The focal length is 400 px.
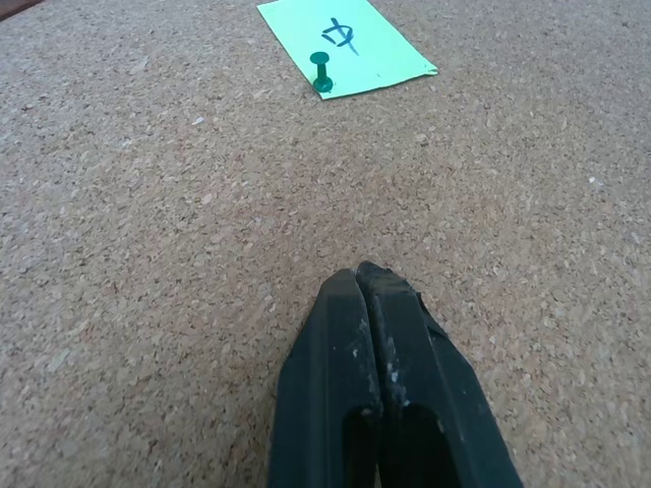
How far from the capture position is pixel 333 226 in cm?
11.4

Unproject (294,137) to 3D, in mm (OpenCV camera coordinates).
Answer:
(-10, -36, 133)

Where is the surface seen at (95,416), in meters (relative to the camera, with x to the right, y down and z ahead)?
(-0.049, 0.036, 0.084)

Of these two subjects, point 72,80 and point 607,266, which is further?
point 72,80

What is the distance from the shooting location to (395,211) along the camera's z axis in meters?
0.118

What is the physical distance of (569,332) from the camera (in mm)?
99

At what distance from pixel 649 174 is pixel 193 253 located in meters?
0.149

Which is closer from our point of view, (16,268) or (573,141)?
(16,268)

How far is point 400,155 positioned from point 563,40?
4.50 inches

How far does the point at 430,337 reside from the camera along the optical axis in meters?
0.070

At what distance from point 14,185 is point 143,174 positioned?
0.037 m

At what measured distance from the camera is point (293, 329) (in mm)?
97

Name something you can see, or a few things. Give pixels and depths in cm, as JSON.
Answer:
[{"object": "green pushpin", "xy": [320, 74], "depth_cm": 14.3}]

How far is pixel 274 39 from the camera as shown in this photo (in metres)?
0.166

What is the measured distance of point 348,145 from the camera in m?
0.132

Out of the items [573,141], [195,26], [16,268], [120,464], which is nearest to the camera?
[120,464]

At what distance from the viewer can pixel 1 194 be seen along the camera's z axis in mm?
115

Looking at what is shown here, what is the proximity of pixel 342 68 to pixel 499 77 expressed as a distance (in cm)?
6.4
